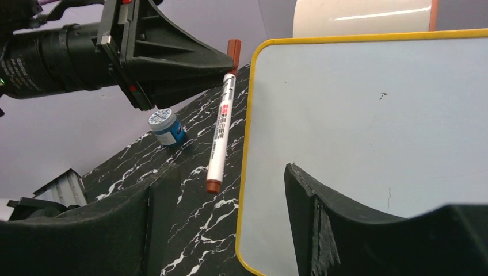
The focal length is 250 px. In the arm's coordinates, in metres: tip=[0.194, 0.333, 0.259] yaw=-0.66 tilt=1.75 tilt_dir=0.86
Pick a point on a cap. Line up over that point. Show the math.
Cap: pixel (214, 184)
Spot straight below the gripper: below the picture
Gap right in the picture ≈ -0.018 m
Gap up in the picture ≈ 0.008 m
Picture right, in the arm's axes = (cos(yaw), sin(yaw)) = (cos(-0.66), sin(-0.66)) = (0.790, -0.613)
Picture up, in the arm's axes = (-sin(yaw), cos(yaw)) = (0.613, 0.790)
Move = gap right × picture right + gap up × picture up = -0.018 × (0.790, -0.613) + 0.008 × (0.613, 0.790) = (-0.009, 0.017) m
Target = tip + move = (0.194, 0.333) + (-0.009, 0.017) = (0.185, 0.350) m
Distance to move = √((-0.009)² + 0.017²) = 0.019 m
Lined up already (within 0.02 m)? 0.019 < 0.02, so yes
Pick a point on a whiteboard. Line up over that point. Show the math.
Whiteboard: pixel (368, 103)
Spot straight below the gripper: below the picture
Gap right in the picture ≈ 0.112 m
Gap up in the picture ≈ 0.083 m
Picture right, in the arm's axes = (cos(yaw), sin(yaw)) = (cos(-0.66), sin(-0.66)) = (0.790, -0.613)
Picture up, in the arm's axes = (-sin(yaw), cos(yaw)) = (0.613, 0.790)
Move = gap right × picture right + gap up × picture up = 0.112 × (0.790, -0.613) + 0.083 × (0.613, 0.790) = (0.139, -0.003) m
Target = tip + move = (0.194, 0.333) + (0.139, -0.003) = (0.333, 0.330) m
Distance to move = √(0.139² + (-0.003)²) = 0.139 m
Lined up already (within 0.02 m)? 0.139 ≥ 0.02, so no
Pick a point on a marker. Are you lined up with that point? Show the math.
Marker: pixel (224, 114)
Spot straight below the gripper: below the picture
Gap right in the picture ≈ -0.006 m
Gap up in the picture ≈ 0.056 m
Picture right, in the arm's axes = (cos(yaw), sin(yaw)) = (cos(-0.66), sin(-0.66)) = (0.790, -0.613)
Picture up, in the arm's axes = (-sin(yaw), cos(yaw)) = (0.613, 0.790)
Move = gap right × picture right + gap up × picture up = -0.006 × (0.790, -0.613) + 0.056 × (0.613, 0.790) = (0.030, 0.048) m
Target = tip + move = (0.194, 0.333) + (0.030, 0.048) = (0.224, 0.381) m
Distance to move = √(0.030² + 0.048²) = 0.057 m
Lined up (within 0.02 m)? 0.057 ≥ 0.02, so no
